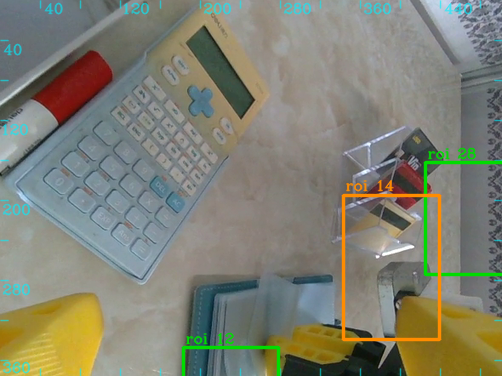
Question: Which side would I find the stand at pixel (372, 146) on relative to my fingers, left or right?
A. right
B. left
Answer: A

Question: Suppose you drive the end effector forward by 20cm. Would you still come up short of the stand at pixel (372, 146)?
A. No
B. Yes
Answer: B

